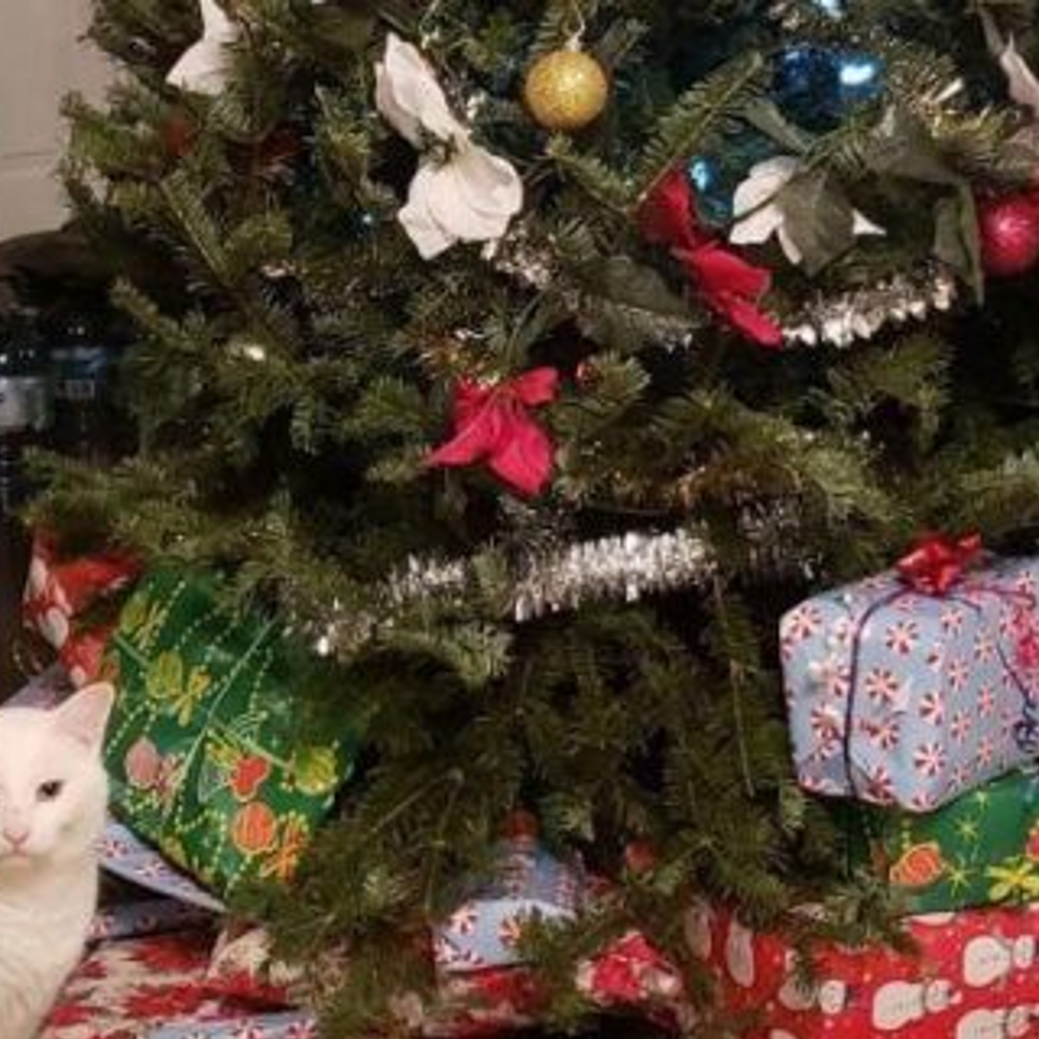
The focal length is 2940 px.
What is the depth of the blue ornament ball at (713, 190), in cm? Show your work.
Opposite edges: (713, 155), (713, 226)
Real size ≈ 5.6 cm
Size in pixels = 226 - 155 = 71 px
Depth = focal length * real size / size in pixels = 2940 * 5.6 / 71 = 231.9 cm
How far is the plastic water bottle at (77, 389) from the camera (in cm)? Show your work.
Opposite edges: (82, 310), (82, 453)
Real size ≈ 22.4 cm
Size in pixels = 453 - 310 = 143 px
Depth = focal length * real size / size in pixels = 2940 * 22.4 / 143 = 460.5 cm
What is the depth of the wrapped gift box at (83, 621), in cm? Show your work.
Opposite edges: (101, 552), (73, 686)
Real size ≈ 12.3 cm
Size in pixels = sqrt((101 - 73)^2 + (686 - 552)^2) = 137 px
Depth = focal length * real size / size in pixels = 2940 * 12.3 / 137 = 264.0 cm
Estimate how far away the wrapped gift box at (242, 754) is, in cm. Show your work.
Opposite edges: (218, 587), (220, 899)
Real size ≈ 26.0 cm
Size in pixels = sqrt((220 - 218)^2 + (899 - 587)^2) = 312 px
Depth = focal length * real size / size in pixels = 2940 * 26.0 / 312 = 245.0 cm
